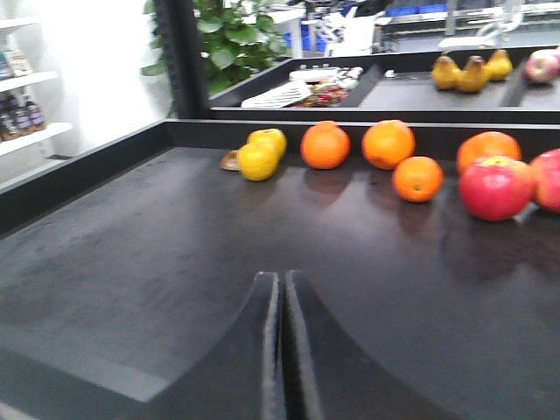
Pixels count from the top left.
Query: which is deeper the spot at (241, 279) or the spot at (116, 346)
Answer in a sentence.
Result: The spot at (241, 279), it's more distant.
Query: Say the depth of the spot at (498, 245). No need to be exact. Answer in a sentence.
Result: Its depth is about 57 cm.
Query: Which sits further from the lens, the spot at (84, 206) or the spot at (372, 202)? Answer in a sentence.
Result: The spot at (84, 206) sits farther back.
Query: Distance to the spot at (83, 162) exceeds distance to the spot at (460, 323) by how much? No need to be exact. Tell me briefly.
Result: 48 cm, approximately.
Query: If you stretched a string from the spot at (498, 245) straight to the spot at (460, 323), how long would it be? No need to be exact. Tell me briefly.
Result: roughly 17 cm
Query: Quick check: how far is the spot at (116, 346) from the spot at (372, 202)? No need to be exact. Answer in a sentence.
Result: I get 44 cm.
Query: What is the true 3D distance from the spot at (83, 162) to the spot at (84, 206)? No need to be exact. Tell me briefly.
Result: Roughly 12 cm.
